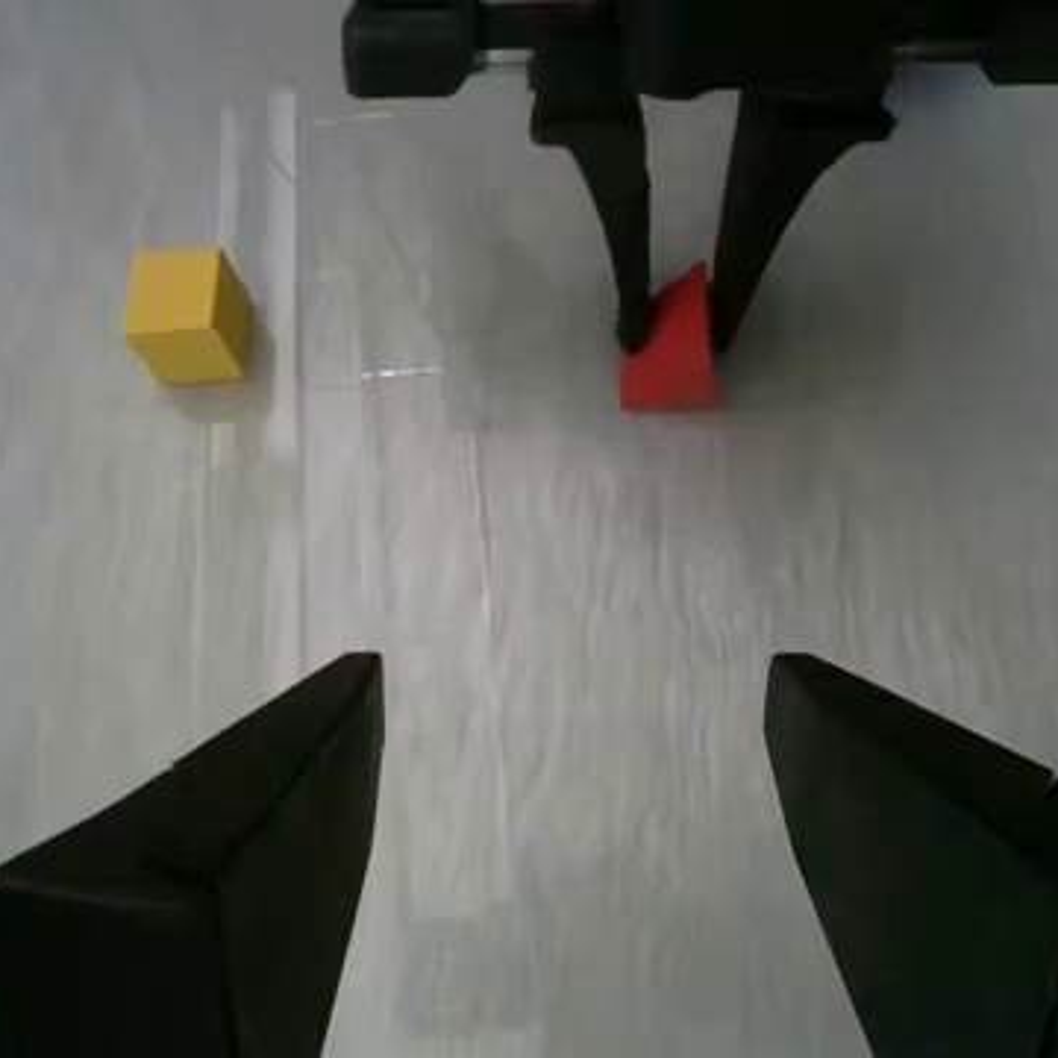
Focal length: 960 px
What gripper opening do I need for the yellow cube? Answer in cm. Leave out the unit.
4.0
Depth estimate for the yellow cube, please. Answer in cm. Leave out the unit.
28.8
